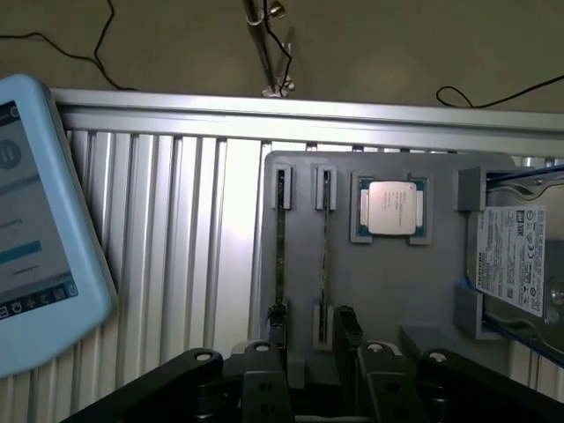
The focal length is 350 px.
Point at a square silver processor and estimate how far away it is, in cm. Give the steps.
Pixel: (392, 198)
Edge pixels: (392, 181), (392, 234)
Apparent span = 234 − 181 = 53 px
Physical span ≈ 4.2 cm
Depth = focal length × physical span ÷ apparent span = 350 × 4.2 ÷ 53 = 27.7 cm
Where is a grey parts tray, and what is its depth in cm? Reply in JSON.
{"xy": [398, 281], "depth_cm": 28.6}
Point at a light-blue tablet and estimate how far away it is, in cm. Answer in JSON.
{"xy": [57, 291], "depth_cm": 27.4}
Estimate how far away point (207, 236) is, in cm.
30.4
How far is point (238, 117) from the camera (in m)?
0.304
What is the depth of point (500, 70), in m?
1.103
